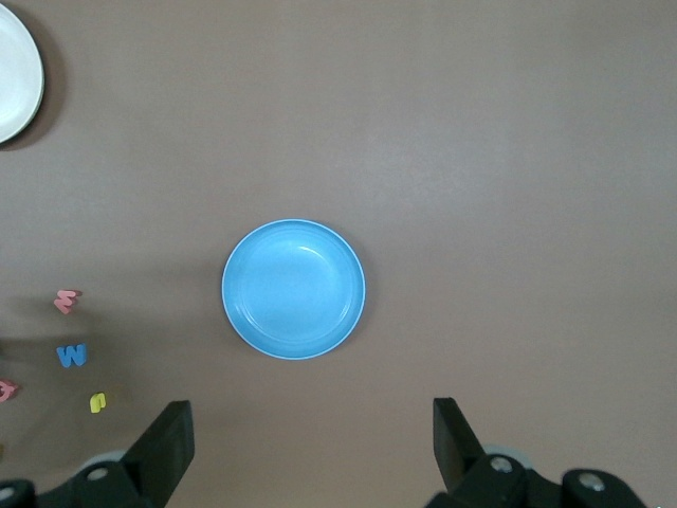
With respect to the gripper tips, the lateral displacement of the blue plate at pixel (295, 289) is 2 inches left.
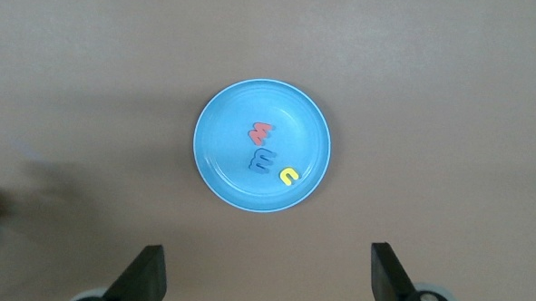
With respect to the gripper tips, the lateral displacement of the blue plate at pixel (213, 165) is 4 inches left.
